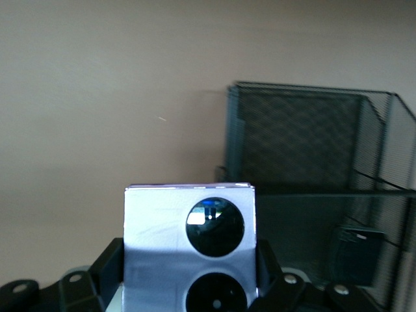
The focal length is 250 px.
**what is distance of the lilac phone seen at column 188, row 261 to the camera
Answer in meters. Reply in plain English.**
In camera coordinates, the lilac phone seen at column 188, row 261 has a depth of 0.139 m.

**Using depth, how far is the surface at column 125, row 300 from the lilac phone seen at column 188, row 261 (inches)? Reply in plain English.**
Measured in 3D, the distance from the surface at column 125, row 300 to the lilac phone seen at column 188, row 261 is 1.6 in.

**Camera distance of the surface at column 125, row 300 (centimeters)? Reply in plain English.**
The surface at column 125, row 300 lies at roughly 13.5 cm from the camera.

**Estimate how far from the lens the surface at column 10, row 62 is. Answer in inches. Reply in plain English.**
The z-distance from the camera to the surface at column 10, row 62 is 14.9 in.

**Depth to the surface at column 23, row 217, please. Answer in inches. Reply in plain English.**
The surface at column 23, row 217 is at a depth of 16.5 in.

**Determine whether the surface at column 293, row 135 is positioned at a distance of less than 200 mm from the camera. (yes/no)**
No.

